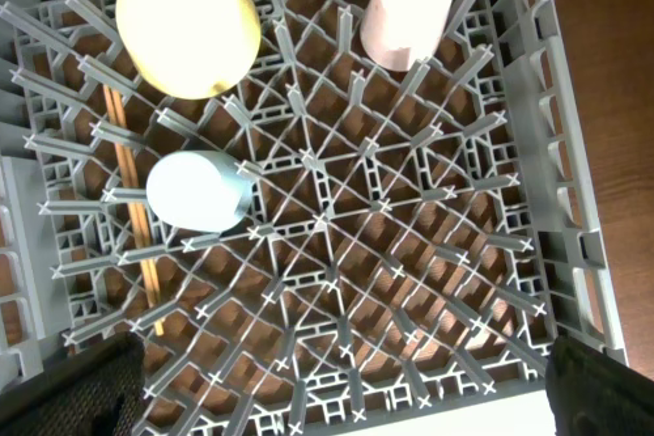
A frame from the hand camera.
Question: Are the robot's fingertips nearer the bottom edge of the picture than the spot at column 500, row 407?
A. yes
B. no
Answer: B

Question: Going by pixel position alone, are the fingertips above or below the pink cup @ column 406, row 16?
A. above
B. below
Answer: B

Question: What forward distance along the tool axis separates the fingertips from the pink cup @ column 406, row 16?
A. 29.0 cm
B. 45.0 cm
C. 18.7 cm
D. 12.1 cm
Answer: A

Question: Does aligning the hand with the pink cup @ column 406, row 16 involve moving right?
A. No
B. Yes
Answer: B

